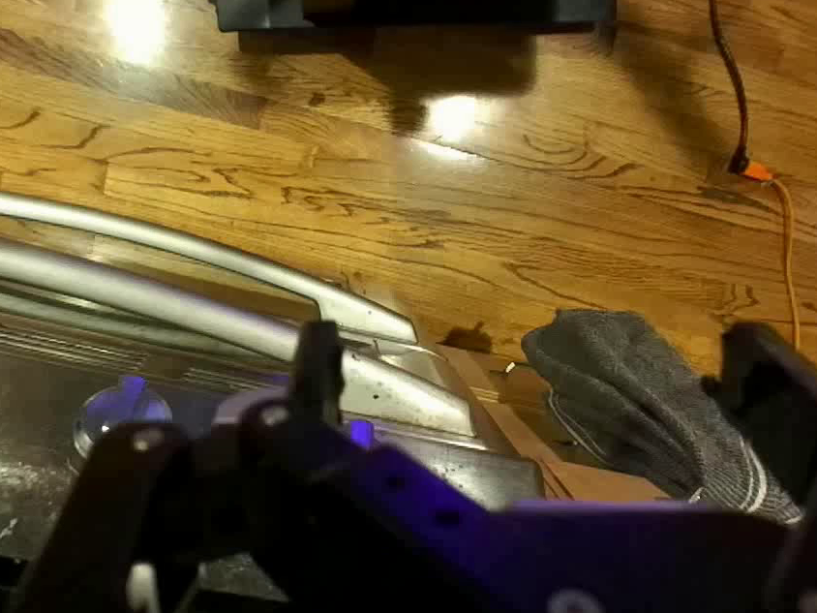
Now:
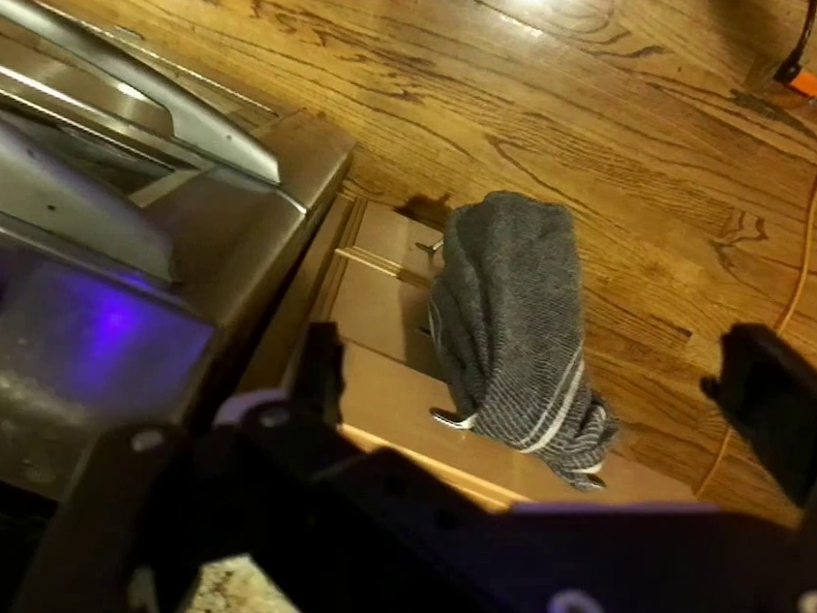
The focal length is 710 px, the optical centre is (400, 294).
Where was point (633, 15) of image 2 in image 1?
[604, 142]
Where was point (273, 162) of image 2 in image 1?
[407, 326]
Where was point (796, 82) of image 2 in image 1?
[748, 171]
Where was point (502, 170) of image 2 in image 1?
[525, 291]
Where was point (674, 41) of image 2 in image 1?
[641, 157]
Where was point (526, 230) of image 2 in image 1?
[616, 338]
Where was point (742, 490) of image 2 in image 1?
hidden
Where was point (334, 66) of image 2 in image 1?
[362, 231]
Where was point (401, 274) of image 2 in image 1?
[501, 400]
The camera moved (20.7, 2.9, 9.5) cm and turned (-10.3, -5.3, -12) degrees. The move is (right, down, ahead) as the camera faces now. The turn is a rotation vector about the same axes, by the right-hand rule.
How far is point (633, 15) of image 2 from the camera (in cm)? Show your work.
Same point in image 1: (604, 142)
Lens distortion: small
With the camera's turn undone = (604, 142) rotated by (10.3, 5.3, 12) degrees = (734, 53)
Parallax in x = 734 − 633 = 101 px
Pixels from centre = 734 − 400 = 334 px
Depth = (focal length × move right − pixels from centre × move ahead) / parallax = (710 × 20.7 − 334 × 9.5) / 101 = (14697 − 3173) / 101 = 11524 / 101 = 114.1 cm
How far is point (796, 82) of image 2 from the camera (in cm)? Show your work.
Same point in image 1: (748, 171)
Lens distortion: small
With the camera's turn undone = (748, 171) rotated by (10.3, 5.3, 12) degrees = (884, 116)
Parallax in x = 884 − 796 = 88 px
Pixels from centre = 884 − 400 = 484 px
Depth = (focal length × move right − pixels from centre × move ahead) / parallax = (710 × 20.7 − 484 × 9.5) / 88 = (14697 − 4598) / 88 = 10099 / 88 = 114.8 cm
